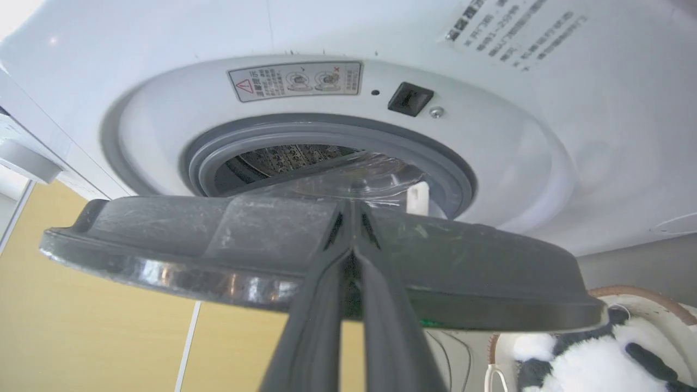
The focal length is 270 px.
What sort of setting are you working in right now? I'm indoors, right in front of a white front-loading washing machine.
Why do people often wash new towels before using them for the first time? Washing removes leftover finishes and loose lint, which helps the towels absorb water better.
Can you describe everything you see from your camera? My dark gripper is in front of a white washing machine, and its round opening shows part of a metal drum. There is a warning label and a dark square latch slot on the machine's front. Pale yellow panels are on the left, and something fluffy in black and white sits in a container at the lower right.
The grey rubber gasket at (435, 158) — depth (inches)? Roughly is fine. 9
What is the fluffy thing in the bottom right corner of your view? A black and white plush item
